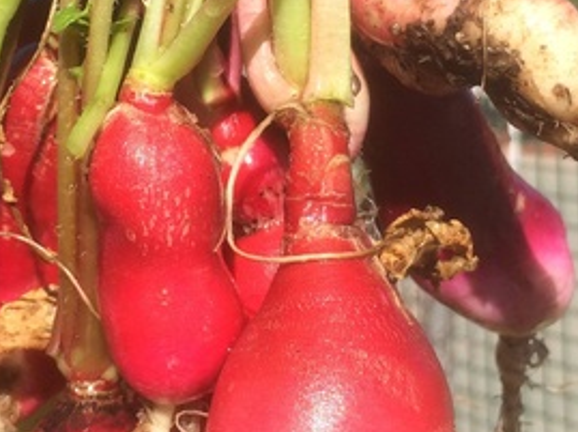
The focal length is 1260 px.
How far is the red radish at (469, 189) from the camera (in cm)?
26.8
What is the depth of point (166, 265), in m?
0.20
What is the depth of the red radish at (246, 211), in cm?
22.7
